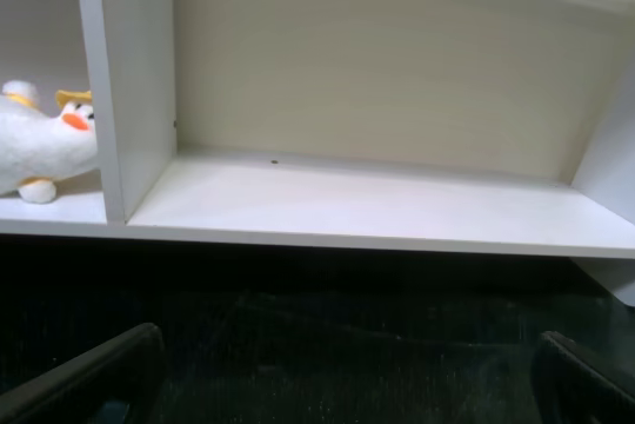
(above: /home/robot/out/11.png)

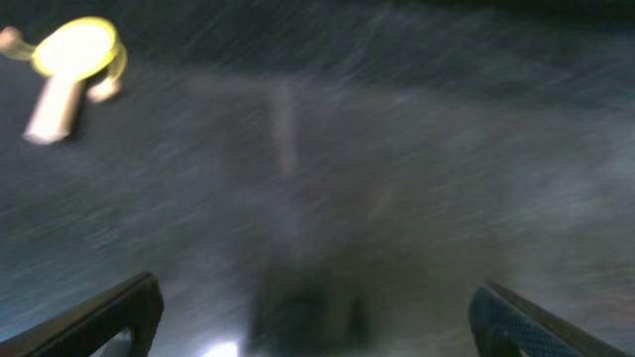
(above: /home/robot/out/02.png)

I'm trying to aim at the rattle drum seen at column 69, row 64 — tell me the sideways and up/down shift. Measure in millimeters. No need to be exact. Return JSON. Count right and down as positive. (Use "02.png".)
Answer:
{"right_mm": -189, "down_mm": -36}
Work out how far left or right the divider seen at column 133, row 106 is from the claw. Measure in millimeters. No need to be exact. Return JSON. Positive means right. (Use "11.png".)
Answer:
{"right_mm": -171}
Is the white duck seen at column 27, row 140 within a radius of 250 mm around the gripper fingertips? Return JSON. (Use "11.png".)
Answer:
{"estimate": false}
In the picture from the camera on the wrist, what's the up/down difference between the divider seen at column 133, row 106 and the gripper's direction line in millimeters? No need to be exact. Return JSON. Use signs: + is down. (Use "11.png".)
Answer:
{"down_mm": -8}
